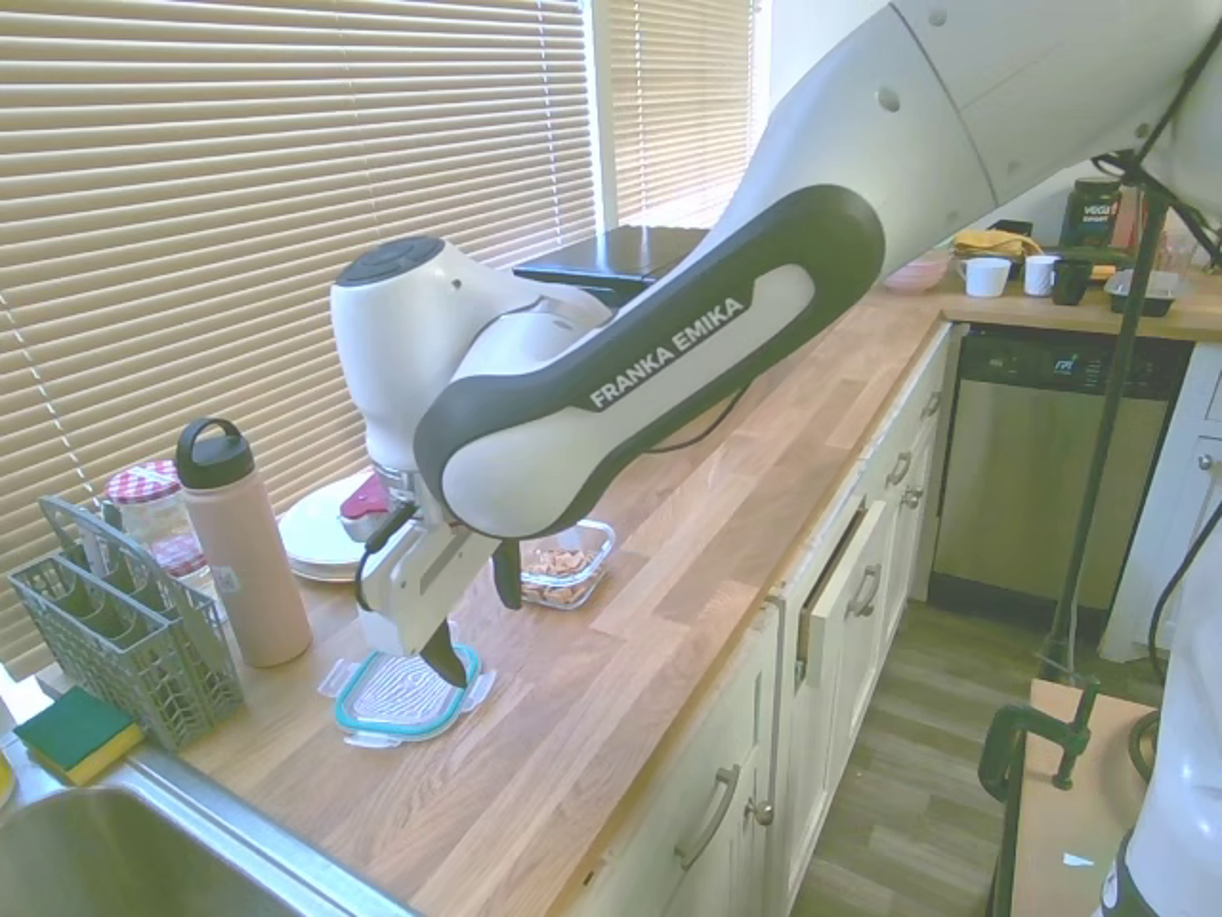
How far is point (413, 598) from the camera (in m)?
0.508
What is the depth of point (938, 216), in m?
0.339
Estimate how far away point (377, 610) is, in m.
0.498
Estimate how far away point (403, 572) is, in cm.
49.2
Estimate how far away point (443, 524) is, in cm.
52.6
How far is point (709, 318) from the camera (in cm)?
33.2
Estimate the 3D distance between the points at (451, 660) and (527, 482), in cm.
27.2
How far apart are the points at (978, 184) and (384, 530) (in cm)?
38.7
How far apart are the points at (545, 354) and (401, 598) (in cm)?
20.1
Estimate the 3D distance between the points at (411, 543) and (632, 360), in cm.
23.8
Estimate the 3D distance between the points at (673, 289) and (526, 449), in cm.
10.3
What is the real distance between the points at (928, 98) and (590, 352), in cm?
17.7
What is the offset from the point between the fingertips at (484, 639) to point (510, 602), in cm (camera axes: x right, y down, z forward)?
2.0, -2.7, 2.3
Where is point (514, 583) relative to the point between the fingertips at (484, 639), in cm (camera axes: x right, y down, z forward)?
2.5, -4.7, 0.8
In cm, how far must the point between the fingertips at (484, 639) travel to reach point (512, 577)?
5.8
